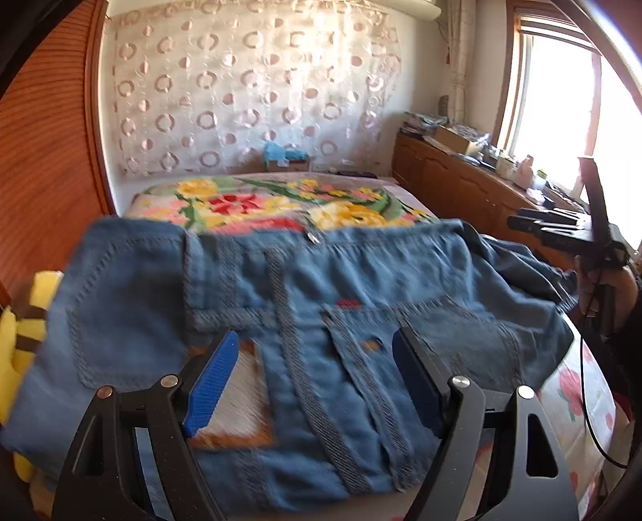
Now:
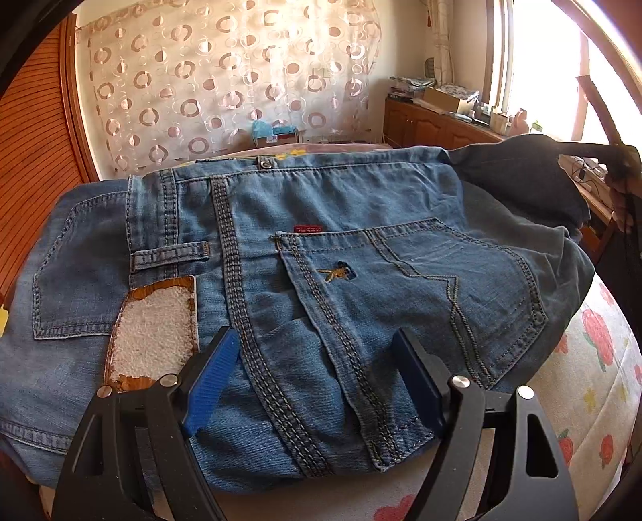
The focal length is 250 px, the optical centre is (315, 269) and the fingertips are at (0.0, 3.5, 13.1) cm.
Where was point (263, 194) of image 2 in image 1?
[311, 268]
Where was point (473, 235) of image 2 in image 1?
[475, 311]
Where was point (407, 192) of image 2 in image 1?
[425, 267]
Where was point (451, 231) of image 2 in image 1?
[458, 308]
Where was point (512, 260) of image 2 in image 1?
[504, 337]
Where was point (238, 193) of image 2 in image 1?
[291, 267]
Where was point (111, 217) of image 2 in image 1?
[156, 263]
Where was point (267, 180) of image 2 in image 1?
[315, 255]
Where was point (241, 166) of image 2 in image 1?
[294, 240]
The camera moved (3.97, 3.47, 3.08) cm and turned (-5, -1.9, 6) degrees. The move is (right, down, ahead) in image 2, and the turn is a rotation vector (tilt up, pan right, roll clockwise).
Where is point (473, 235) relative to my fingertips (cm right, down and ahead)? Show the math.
Match in image 1: (475, 311)
Lens distortion: too large to triangulate
Depth ~ 18.0 cm
Right of the camera ~ 13.5 cm
Down from the camera ~ -2.9 cm
From the fingertips = (right, down, depth) - fingertips = (13.5, -2.9, 18.0) - (0.0, 3.5, 13.1) = (13.5, -6.4, 4.9) cm
Would closing now pinch that exact spot? no
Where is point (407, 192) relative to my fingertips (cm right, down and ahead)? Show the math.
Match in image 1: (425, 267)
Lens distortion: too large to triangulate
Depth ~ 21.5 cm
Right of the camera ~ 8.6 cm
Down from the camera ~ -7.3 cm
From the fingertips = (right, down, depth) - fingertips = (8.6, -7.3, 21.5) - (0.0, 3.5, 13.1) = (8.6, -10.8, 8.4) cm
Would closing now pinch that exact spot? no
